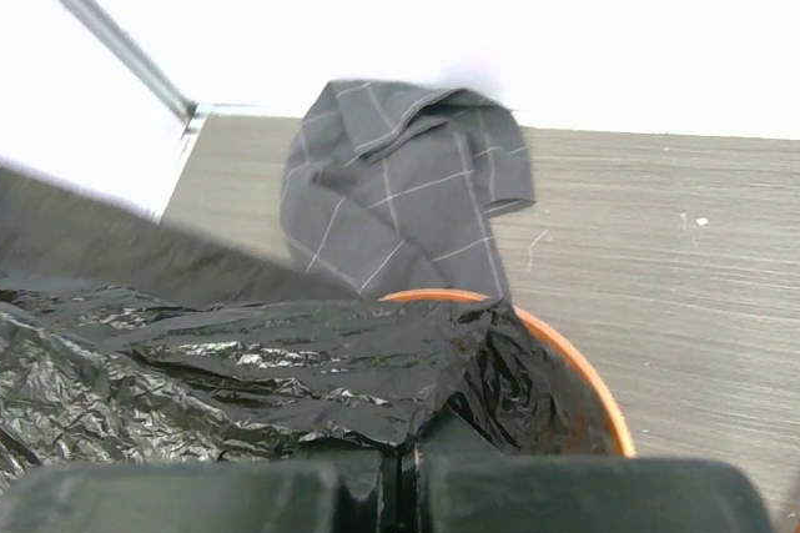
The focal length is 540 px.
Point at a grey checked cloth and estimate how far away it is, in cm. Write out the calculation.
Location: (407, 167)
Endpoints: (282, 182), (533, 200)
Size in the image = sqrt((533 - 282)^2 + (200 - 182)^2) = 252 px
Real size ≈ 30.2 cm
Distance = focal length * real size / size in the image = 540 * 30.2 / 252 = 64.7 cm
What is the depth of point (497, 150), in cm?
63.7
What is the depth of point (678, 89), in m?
0.576
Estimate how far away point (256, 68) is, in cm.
74.9
